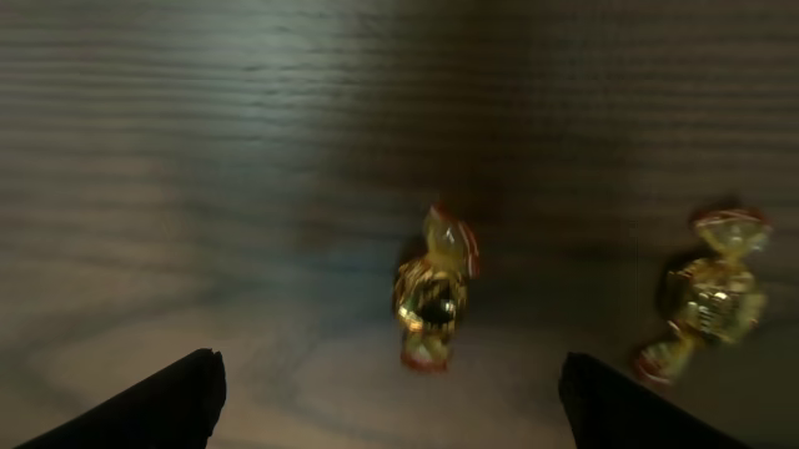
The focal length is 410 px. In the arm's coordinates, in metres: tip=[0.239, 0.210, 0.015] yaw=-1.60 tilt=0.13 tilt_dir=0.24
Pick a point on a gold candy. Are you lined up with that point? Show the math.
Gold candy: at (435, 293)
Going straight down, the gripper lands at: (401, 317)
Gap right in the picture ≈ 0.010 m
Gap up in the picture ≈ 0.008 m
Picture right, in the arm's axes = (cos(yaw), sin(yaw)) = (cos(-1.60), sin(-1.60)) = (-0.029, -1.000)
Picture up, in the arm's axes = (-sin(yaw), cos(yaw)) = (1.000, -0.029)
Move = gap right × picture right + gap up × picture up = 0.010 × (-0.029, -1.000) + 0.008 × (1.000, -0.029) = (0.008, -0.010) m
Goal = tip + move = (0.239, 0.210) + (0.008, -0.010) = (0.247, 0.200) m
Length of the move = √(0.008² + (-0.010)²) = 0.013 m
Lined up (within 0.02 m)? 0.013 < 0.02, so yes
